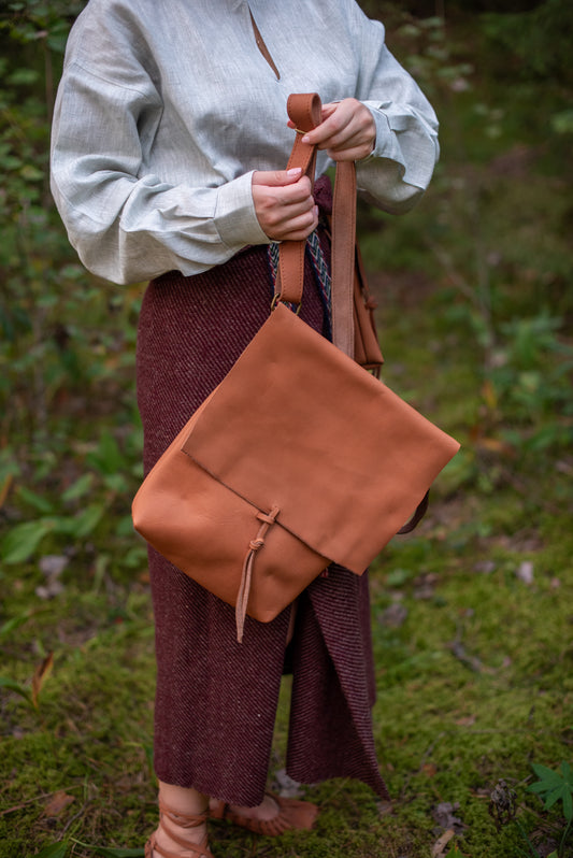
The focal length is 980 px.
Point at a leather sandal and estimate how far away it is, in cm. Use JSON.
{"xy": [274, 825], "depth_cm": 129.3}
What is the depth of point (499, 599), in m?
1.704
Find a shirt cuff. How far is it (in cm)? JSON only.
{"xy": [238, 214], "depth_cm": 97.3}
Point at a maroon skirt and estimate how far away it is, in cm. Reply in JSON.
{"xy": [202, 624], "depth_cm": 114.2}
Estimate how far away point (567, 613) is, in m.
1.631
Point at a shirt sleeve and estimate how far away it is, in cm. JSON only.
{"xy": [132, 195], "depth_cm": 99.4}
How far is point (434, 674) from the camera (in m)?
1.585
